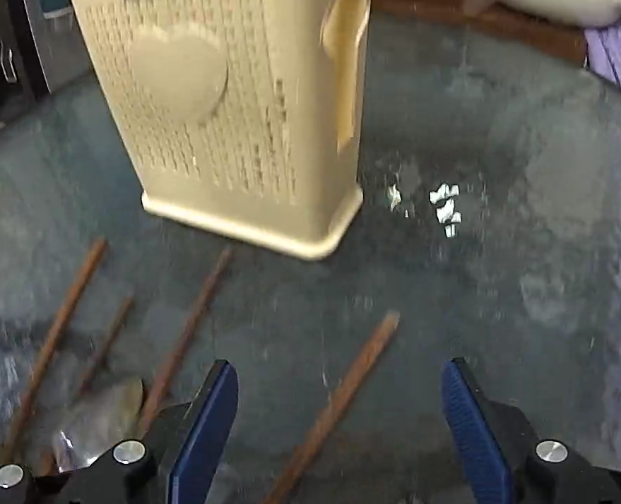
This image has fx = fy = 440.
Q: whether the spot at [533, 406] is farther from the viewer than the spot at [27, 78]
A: No
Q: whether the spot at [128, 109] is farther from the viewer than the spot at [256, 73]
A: Yes
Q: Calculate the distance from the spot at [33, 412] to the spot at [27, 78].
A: 799 millimetres
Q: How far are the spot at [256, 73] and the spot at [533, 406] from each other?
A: 180 millimetres
